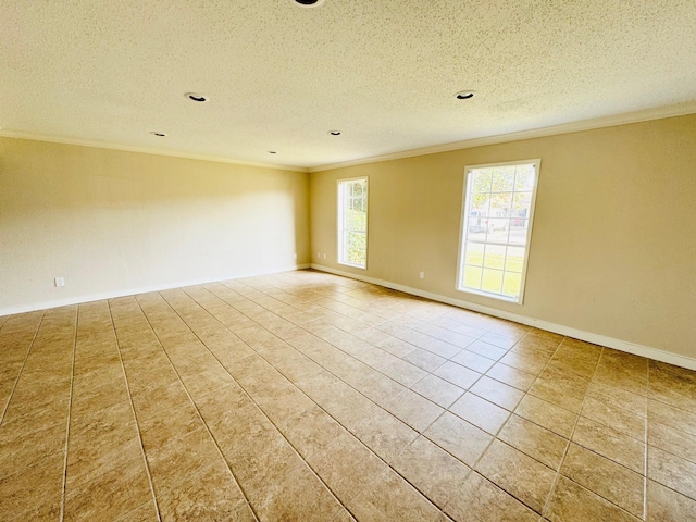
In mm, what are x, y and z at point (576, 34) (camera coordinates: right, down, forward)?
(1302, -1290, 1590)

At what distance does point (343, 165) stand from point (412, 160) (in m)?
1.74

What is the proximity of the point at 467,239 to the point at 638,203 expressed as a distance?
1830 millimetres

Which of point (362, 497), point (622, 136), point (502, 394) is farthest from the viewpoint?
point (622, 136)

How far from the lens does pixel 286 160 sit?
5680 mm

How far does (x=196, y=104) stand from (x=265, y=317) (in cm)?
260

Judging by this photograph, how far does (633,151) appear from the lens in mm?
2820

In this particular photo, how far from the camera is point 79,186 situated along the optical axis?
4.16m

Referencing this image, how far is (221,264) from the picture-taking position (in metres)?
5.77

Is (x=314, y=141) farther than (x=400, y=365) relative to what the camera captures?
Yes

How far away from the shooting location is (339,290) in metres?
5.21

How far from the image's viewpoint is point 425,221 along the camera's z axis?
4.67 metres

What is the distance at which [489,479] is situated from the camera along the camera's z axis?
1.57m

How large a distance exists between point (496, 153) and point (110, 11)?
13.1ft

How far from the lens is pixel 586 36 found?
161cm

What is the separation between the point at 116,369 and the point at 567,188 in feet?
16.7

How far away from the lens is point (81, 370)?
8.44 feet

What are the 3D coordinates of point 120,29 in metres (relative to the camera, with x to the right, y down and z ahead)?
(-1.29, -1.31, 1.59)

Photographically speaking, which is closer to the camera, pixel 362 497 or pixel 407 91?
pixel 362 497

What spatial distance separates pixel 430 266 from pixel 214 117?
3684 mm

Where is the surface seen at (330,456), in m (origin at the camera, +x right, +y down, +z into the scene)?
(-0.11, 1.19, 1.70)

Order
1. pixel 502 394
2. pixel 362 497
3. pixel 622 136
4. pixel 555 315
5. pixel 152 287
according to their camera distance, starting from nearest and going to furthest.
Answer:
1. pixel 362 497
2. pixel 502 394
3. pixel 622 136
4. pixel 555 315
5. pixel 152 287

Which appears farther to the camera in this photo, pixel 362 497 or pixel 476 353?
pixel 476 353
